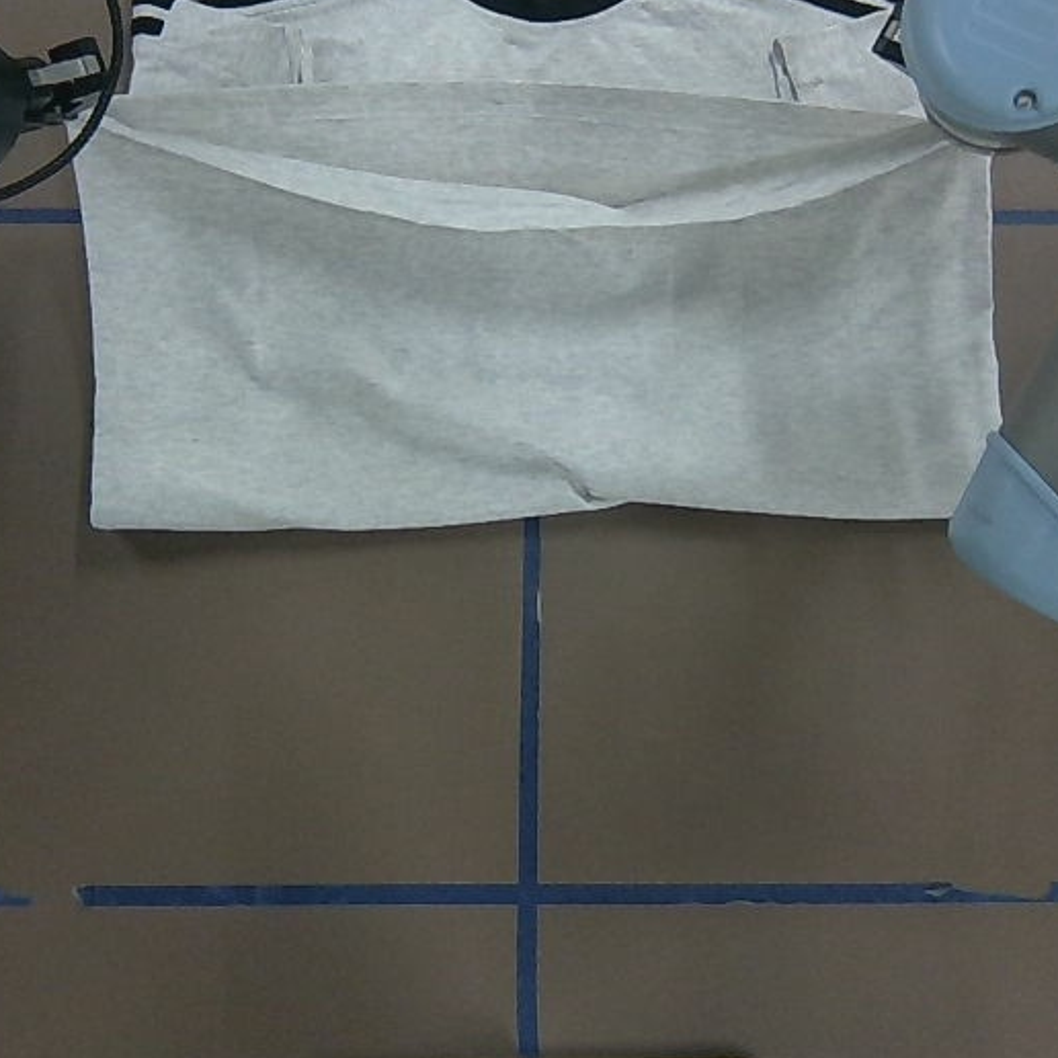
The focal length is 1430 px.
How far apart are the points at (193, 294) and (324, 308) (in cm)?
7.9
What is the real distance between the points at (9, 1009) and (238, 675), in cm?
19.9
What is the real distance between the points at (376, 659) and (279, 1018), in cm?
18.8
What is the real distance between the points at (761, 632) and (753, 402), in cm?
13.4
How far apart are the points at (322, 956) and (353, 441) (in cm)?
28.1
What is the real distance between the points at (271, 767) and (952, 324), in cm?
46.6
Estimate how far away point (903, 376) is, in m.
0.845
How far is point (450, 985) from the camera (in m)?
0.740
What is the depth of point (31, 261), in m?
0.889
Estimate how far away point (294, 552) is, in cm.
82.4
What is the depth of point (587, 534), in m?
0.827
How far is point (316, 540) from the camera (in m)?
0.825
